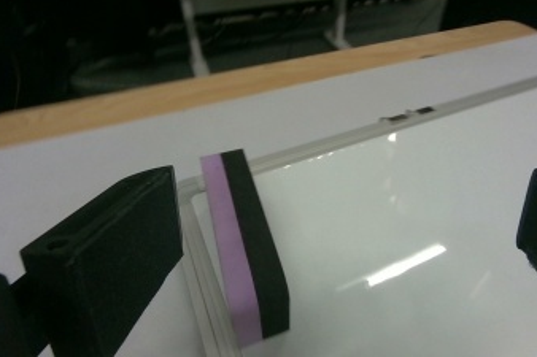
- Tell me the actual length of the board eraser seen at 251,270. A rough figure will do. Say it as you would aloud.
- One hundred six millimetres
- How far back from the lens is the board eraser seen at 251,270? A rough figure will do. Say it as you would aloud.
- One hundred fifty-nine millimetres
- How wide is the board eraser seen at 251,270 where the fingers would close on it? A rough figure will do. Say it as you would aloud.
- Twenty-seven millimetres
